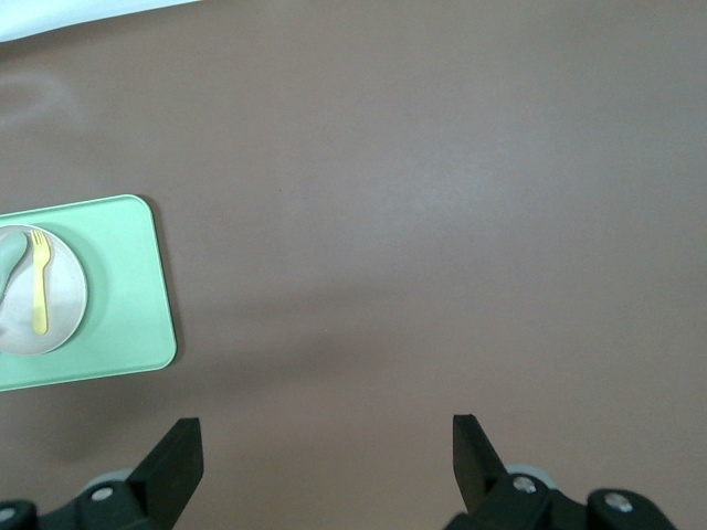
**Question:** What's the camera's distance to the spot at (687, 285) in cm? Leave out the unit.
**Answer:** 60.2

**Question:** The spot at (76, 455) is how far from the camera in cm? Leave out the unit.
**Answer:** 67.2

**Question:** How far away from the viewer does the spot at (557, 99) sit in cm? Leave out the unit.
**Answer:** 59.1

